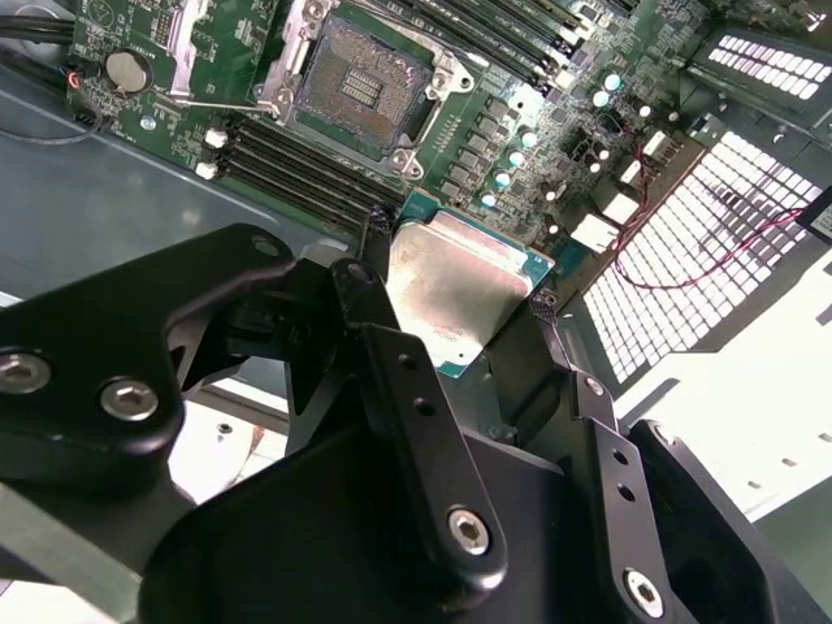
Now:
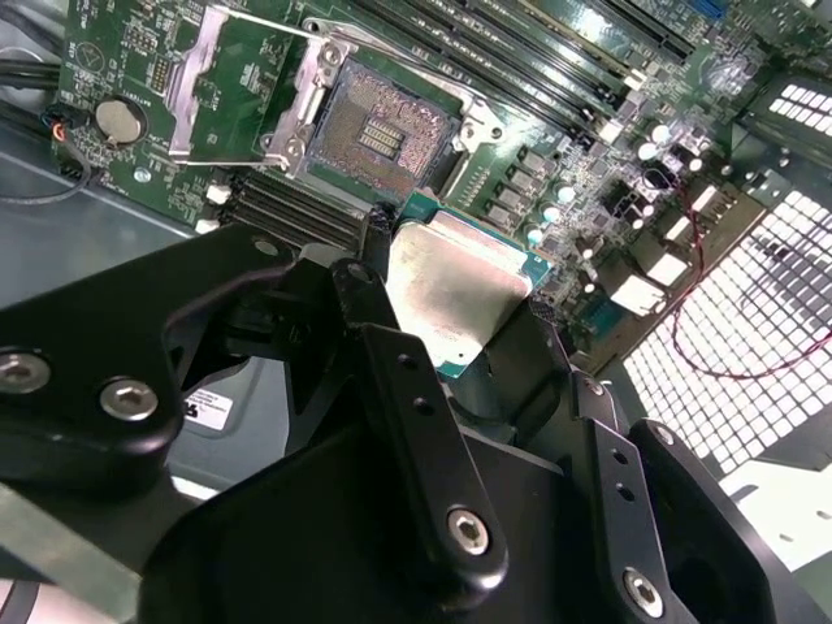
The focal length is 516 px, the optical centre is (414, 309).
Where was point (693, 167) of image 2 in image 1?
[642, 113]
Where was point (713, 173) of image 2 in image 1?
[663, 121]
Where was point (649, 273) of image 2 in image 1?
[605, 212]
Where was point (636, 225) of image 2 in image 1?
[593, 168]
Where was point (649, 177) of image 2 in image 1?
[604, 124]
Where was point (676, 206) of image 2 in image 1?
[631, 151]
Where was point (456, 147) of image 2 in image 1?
[429, 96]
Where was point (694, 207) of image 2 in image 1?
[645, 150]
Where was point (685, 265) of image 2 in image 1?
[638, 205]
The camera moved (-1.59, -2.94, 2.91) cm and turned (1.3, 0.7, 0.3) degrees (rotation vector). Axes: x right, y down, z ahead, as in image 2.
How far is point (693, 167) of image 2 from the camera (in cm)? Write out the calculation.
Same point in image 1: (642, 113)
Lens distortion: small
Corrected for the turn = (642, 113) rotated by (-1.3, -0.7, -0.3) degrees = (632, 126)
Parallax in x = 632 - 693 = -61 px
Pixels from centre = 632 - 414 = 218 px
Depth = (focal length × move right - pixels from centre × move ahead) / parallax = (516 × (-1.59) - 218 × 2.91) / (-61) = (-820.44 - 634.38) / (-61) = -1454.82 / (-61) = 23.8 cm
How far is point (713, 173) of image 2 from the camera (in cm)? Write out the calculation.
Same point in image 1: (663, 121)
Lens distortion: small
Corrected for the turn = (663, 121) rotated by (-1.3, -0.7, -0.3) degrees = (652, 134)
Parallax in x = 652 - 713 = -61 px
Pixels from centre = 652 - 414 = 238 px
Depth = (focal length × move right - pixels from centre × move ahead) / parallax = (516 × (-1.59) - 238 × 2.91) / (-61) = (-820.44 - 692.58) / (-61) = -1513.02 / (-61) = 24.8 cm
